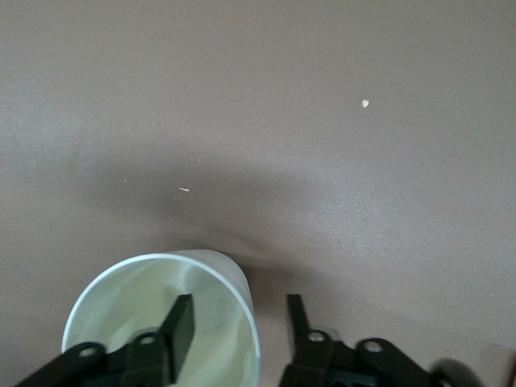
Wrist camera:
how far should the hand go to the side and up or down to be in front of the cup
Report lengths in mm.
left by 55 mm / up by 8 mm
